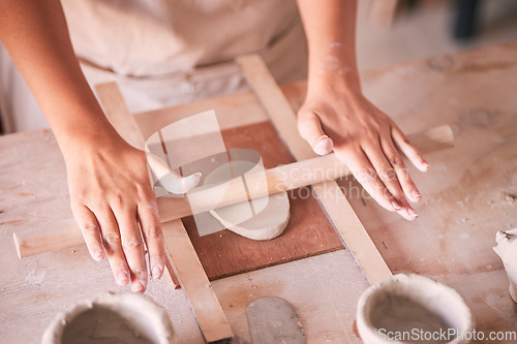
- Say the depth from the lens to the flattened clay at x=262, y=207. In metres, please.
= 0.854
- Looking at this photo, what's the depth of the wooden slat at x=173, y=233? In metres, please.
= 0.827
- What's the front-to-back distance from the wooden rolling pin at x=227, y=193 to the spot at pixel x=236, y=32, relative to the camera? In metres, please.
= 0.214
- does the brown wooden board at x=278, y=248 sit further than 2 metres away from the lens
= no
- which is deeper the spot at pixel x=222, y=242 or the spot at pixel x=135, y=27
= spot at pixel x=135, y=27
